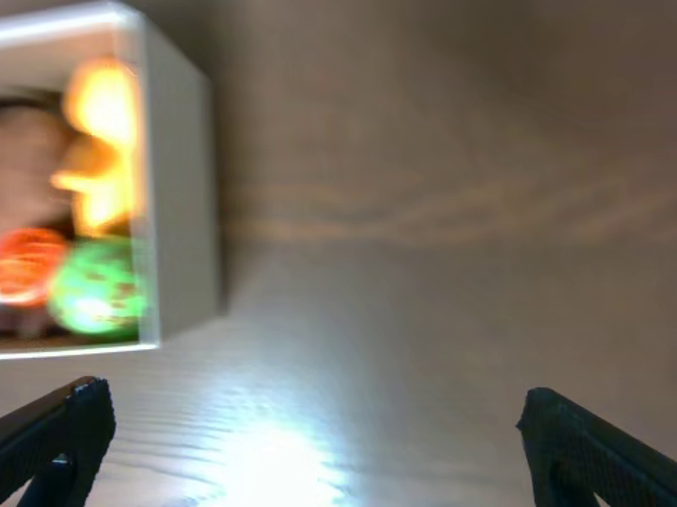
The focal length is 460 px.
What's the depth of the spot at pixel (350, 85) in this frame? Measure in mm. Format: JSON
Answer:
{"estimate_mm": 328}
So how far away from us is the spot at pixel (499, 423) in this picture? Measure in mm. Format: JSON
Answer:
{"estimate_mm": 316}
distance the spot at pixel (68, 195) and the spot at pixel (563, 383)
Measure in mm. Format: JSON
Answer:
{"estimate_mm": 349}
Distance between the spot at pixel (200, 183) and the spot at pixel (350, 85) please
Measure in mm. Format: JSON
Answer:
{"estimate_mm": 128}
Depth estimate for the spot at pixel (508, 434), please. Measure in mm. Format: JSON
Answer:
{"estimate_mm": 315}
